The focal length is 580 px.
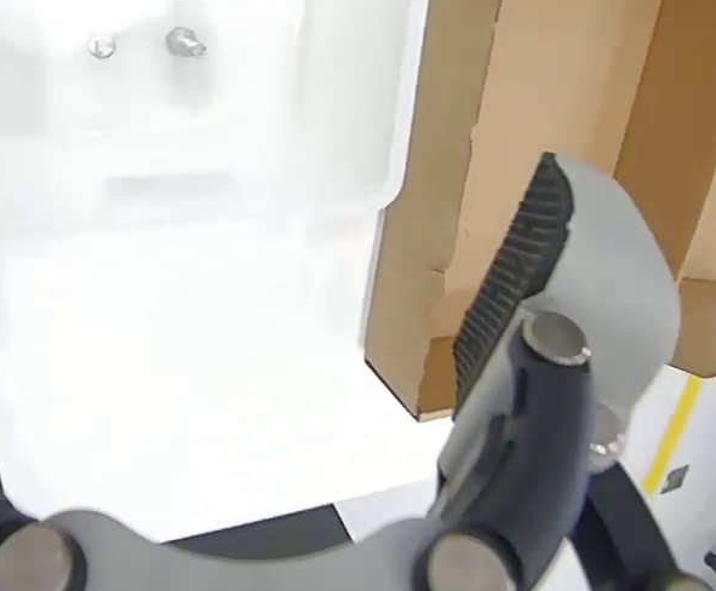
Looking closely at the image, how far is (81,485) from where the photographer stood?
384 mm

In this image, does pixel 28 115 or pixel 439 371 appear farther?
pixel 439 371

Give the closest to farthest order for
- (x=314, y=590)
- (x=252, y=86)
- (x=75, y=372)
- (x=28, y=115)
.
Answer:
(x=314, y=590) < (x=28, y=115) < (x=252, y=86) < (x=75, y=372)

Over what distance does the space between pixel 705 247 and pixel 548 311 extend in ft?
2.073

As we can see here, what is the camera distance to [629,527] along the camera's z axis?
92 millimetres

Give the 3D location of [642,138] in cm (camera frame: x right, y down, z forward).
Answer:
(20.7, -11.5, 44.9)

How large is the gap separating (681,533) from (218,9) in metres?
3.186

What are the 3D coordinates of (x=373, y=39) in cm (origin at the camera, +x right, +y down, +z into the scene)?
(0.7, -14.6, 32.3)

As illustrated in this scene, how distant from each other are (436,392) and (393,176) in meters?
0.192

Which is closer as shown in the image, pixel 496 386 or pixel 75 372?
pixel 496 386

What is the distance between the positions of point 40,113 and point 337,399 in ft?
0.950

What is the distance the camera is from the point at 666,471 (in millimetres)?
2535

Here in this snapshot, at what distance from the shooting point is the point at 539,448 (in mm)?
80

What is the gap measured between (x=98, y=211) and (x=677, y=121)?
1.312 feet

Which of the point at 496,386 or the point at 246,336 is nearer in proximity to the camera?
the point at 496,386

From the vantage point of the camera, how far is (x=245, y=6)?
10.94 inches

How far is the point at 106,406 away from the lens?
1.184 ft

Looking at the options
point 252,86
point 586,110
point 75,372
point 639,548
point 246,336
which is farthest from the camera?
point 586,110

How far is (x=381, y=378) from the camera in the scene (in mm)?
424

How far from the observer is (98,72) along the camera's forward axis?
0.260 metres

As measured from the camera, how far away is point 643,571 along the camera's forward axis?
86 mm

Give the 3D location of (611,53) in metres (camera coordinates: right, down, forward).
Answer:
(0.175, -0.167, 0.411)

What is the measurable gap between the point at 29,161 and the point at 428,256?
0.743ft
